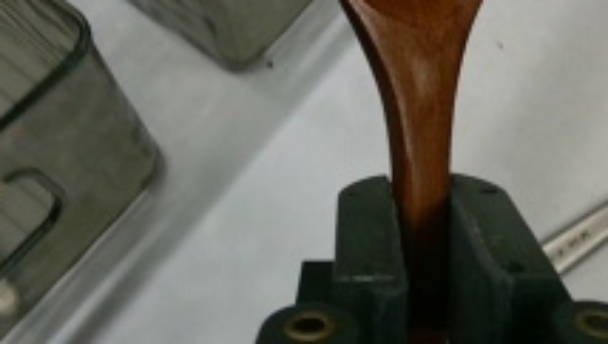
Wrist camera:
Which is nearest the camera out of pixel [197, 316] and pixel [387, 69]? Pixel [387, 69].
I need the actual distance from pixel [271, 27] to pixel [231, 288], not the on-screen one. ~9.3 cm.
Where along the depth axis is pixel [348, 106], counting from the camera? ~22.8 cm.
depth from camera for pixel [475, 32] ~23.5 cm.
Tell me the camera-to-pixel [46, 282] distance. ~20.1 cm.
